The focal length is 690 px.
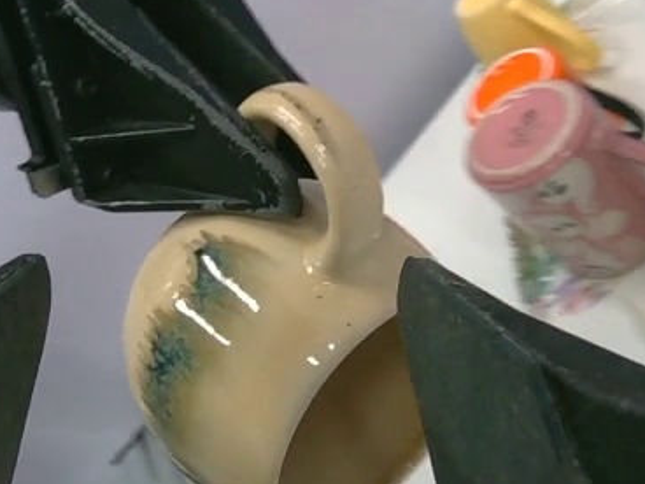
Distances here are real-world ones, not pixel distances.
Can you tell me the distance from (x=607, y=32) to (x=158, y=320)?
569mm

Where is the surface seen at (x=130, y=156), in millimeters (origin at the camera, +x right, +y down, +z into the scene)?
(-59, -26, 208)

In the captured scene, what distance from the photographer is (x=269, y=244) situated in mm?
178

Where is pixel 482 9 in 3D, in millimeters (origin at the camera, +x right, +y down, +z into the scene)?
(136, -197, 590)

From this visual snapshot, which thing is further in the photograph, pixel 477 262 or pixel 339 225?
pixel 477 262

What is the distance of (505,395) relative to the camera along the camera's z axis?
0.098m

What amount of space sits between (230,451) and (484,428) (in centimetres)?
8.4

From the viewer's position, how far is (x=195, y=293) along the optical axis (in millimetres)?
180

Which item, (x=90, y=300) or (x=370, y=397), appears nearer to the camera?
(x=370, y=397)

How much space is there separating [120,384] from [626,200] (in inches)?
21.58

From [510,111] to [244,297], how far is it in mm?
339

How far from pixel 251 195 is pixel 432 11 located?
636 millimetres

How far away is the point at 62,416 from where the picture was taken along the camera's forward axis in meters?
0.746

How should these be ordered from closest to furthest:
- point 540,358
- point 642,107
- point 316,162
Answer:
point 540,358, point 316,162, point 642,107

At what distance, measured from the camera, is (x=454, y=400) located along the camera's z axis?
0.119 metres

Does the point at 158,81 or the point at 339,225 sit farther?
the point at 158,81

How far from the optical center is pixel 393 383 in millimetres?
220

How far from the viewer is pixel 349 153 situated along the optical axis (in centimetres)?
16.1

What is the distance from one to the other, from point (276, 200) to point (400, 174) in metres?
0.563

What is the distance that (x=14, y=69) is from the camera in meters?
0.201

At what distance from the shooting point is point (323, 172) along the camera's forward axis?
6.30 inches

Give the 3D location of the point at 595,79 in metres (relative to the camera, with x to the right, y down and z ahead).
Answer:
(0.230, -0.138, 0.604)

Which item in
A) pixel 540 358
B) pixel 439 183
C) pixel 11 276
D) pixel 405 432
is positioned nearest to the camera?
pixel 540 358
